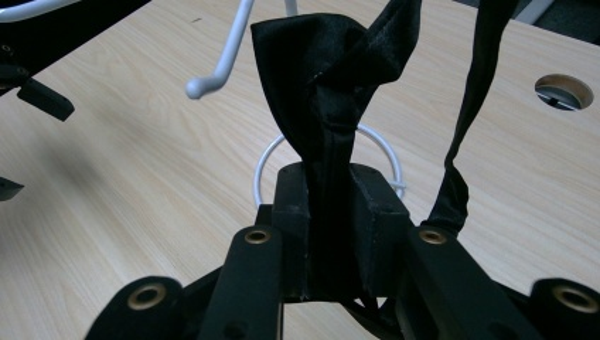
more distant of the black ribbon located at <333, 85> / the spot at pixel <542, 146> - The spot at pixel <542, 146>.
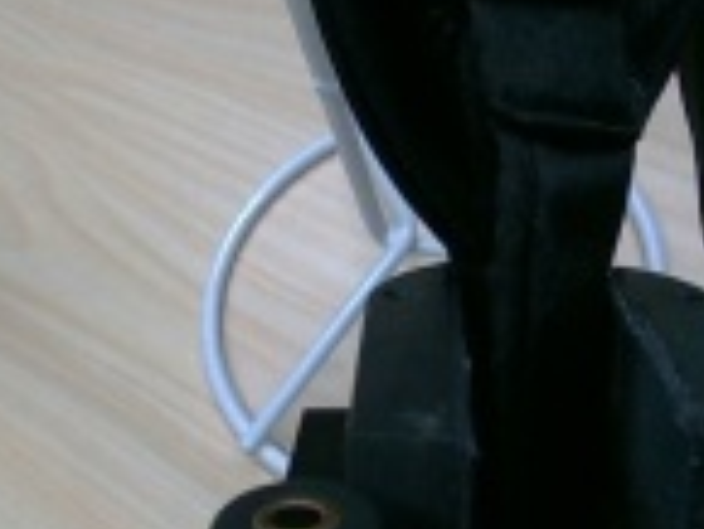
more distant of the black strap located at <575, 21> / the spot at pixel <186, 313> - The spot at pixel <186, 313>.
